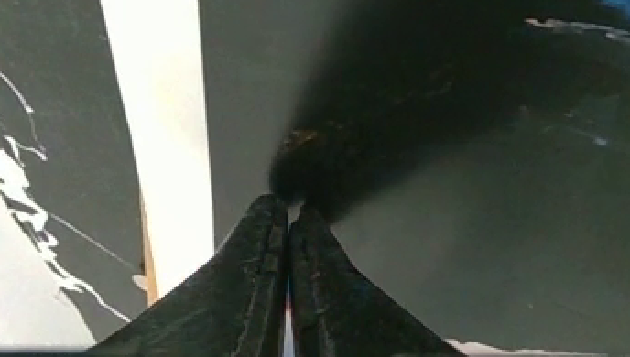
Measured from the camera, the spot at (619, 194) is 118 millimetres away.
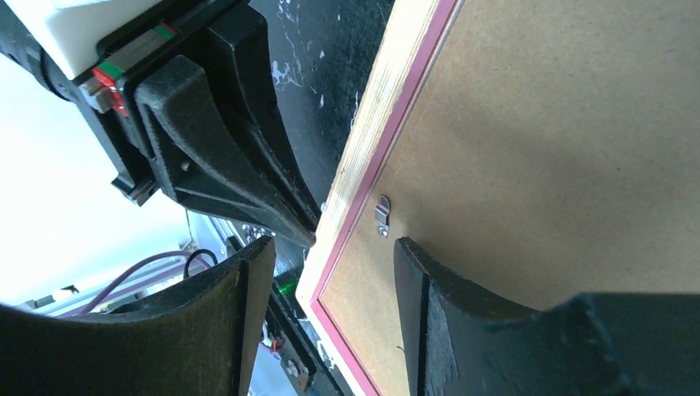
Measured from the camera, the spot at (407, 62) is 117 millimetres away.
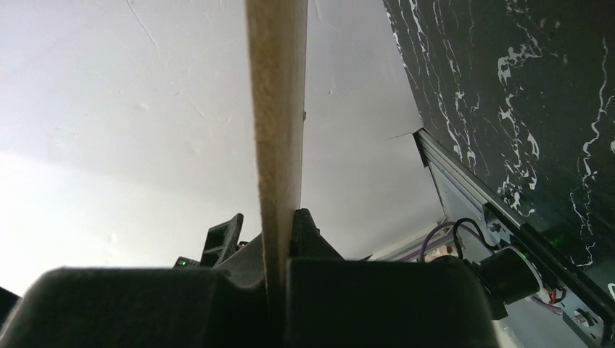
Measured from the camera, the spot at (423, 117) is 554 millimetres away.
